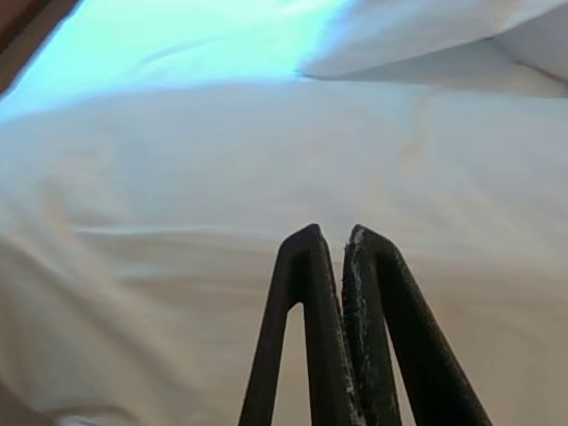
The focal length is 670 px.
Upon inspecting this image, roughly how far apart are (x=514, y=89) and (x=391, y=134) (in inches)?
5.11

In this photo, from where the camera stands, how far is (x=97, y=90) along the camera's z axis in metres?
0.58

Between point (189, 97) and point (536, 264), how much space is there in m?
0.30

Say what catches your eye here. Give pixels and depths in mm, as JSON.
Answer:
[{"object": "bed", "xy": [457, 211], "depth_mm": 464}]

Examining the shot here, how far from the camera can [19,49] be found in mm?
1972

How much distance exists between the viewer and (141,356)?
51.9 centimetres

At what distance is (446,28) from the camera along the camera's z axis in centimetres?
53.7

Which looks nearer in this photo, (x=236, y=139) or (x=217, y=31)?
(x=236, y=139)

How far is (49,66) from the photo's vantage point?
64.6 centimetres

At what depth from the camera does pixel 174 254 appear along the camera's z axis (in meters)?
0.49

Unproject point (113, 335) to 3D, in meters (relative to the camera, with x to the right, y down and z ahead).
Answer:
(-0.132, 0.095, 0.517)

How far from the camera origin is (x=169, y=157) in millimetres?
515

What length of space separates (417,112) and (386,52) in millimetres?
59

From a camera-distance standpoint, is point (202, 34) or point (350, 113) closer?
point (350, 113)

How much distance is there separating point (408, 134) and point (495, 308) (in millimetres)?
148

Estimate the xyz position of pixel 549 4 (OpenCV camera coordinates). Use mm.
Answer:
(200, -156, 518)

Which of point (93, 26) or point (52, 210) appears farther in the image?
point (93, 26)

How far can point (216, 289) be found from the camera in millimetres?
490
